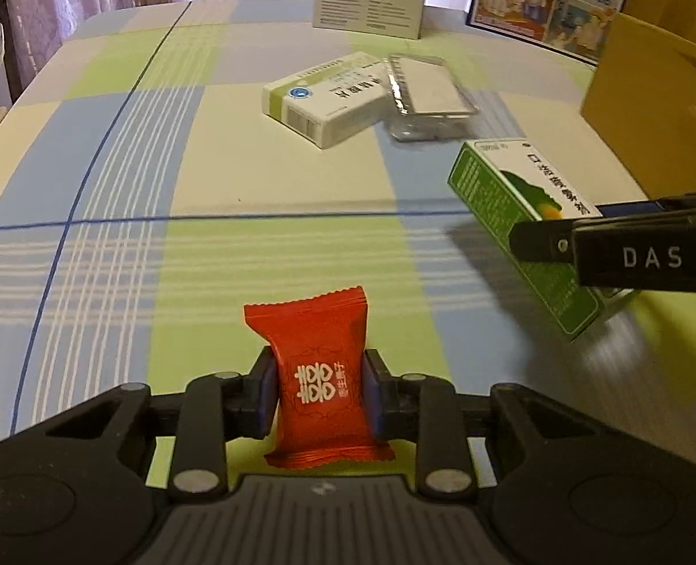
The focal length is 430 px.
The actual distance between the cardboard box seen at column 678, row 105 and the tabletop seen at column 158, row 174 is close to 40cm.
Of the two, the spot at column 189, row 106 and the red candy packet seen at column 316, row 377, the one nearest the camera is the red candy packet seen at column 316, row 377.
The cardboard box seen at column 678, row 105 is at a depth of 26cm.
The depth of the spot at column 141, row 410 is 8cm.
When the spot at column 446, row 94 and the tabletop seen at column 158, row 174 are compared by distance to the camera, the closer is the tabletop seen at column 158, row 174.
